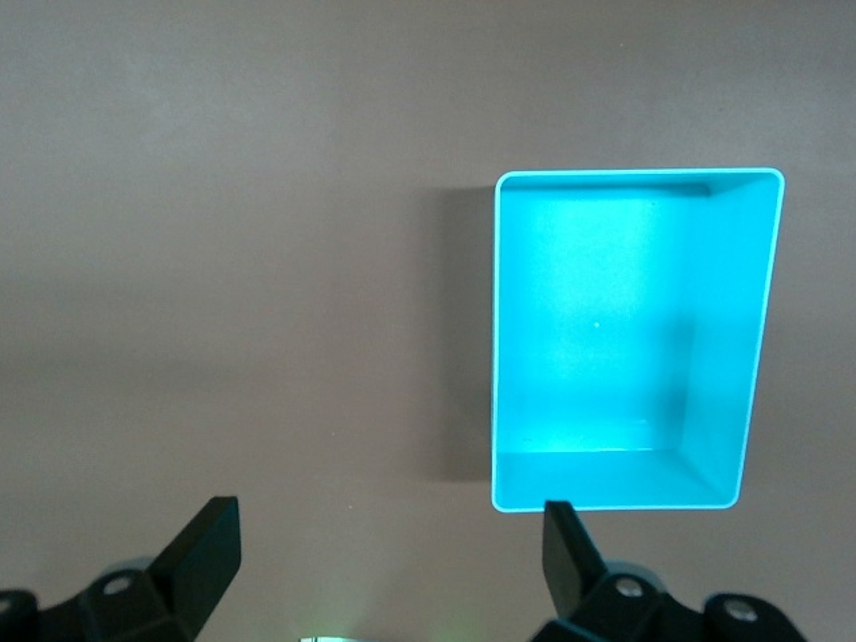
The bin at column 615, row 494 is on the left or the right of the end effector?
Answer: right
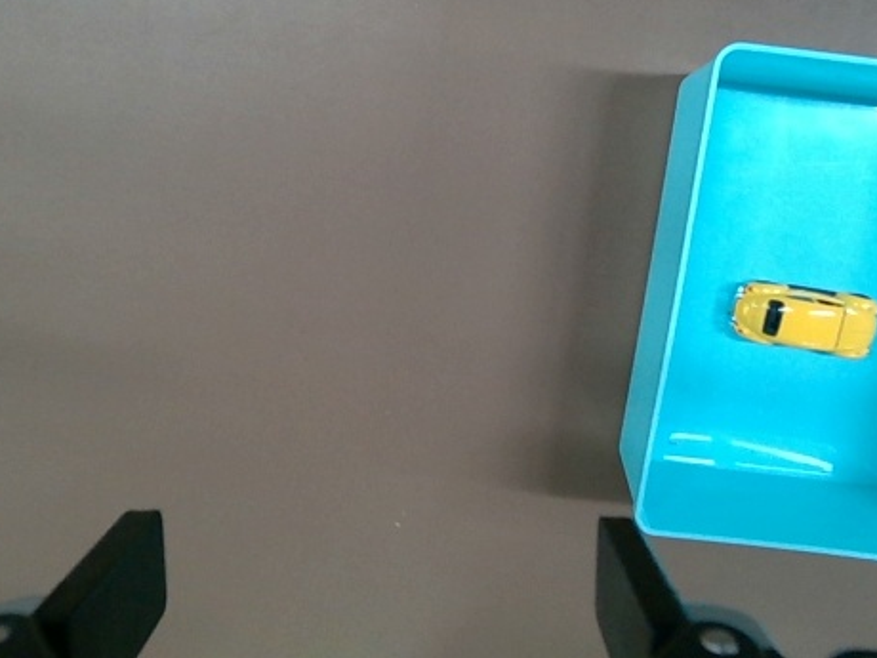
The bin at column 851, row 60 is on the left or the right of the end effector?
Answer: right
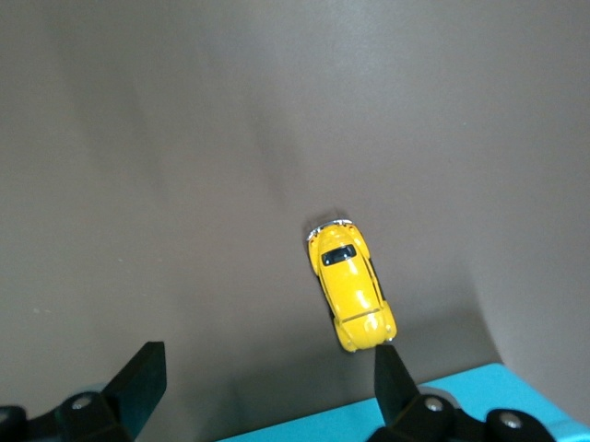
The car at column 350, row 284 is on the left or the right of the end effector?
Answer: right
